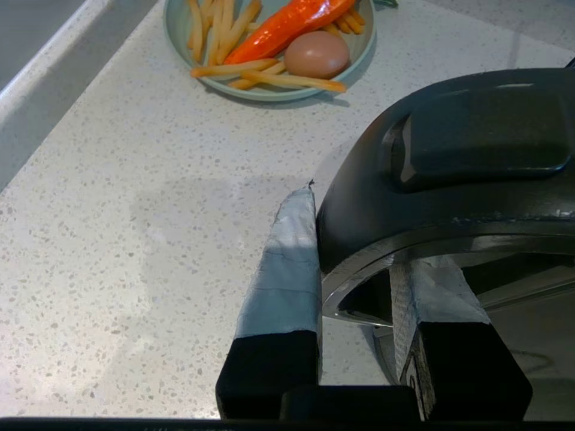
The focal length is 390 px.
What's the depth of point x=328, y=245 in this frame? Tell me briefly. The z-distance from the camera to point x=328, y=245 is 10.7 centimeters.
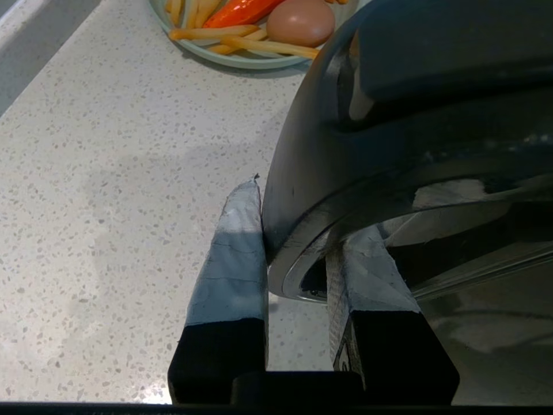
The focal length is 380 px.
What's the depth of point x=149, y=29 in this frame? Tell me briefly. The z-distance from the camera to point x=149, y=29 is 34.2 centimeters.
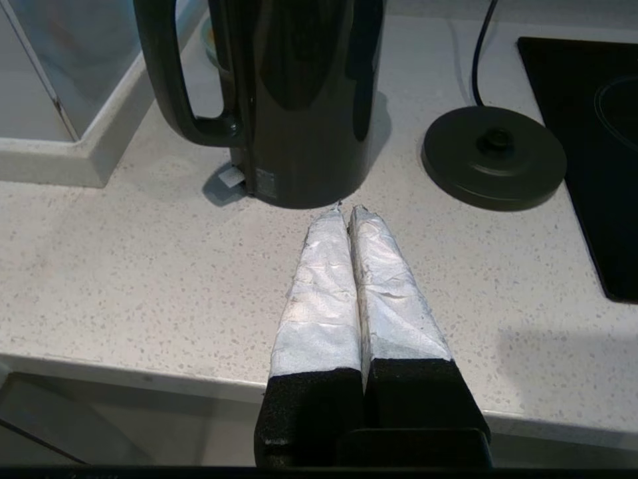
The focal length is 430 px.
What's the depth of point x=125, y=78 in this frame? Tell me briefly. The z-distance from the camera to point x=125, y=78 is 47.2 centimeters.
